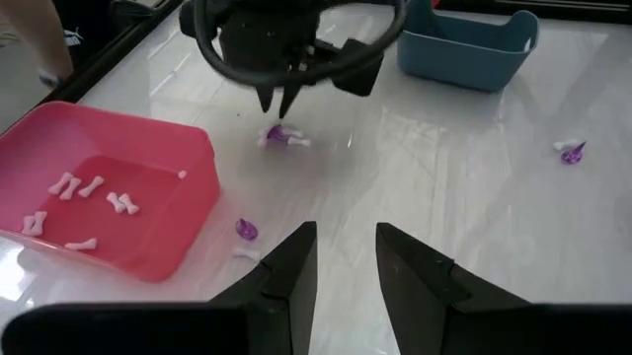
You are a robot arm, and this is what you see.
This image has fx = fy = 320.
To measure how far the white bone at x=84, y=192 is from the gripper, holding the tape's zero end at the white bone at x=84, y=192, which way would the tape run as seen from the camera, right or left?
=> right
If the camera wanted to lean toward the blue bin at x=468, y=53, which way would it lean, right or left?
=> right
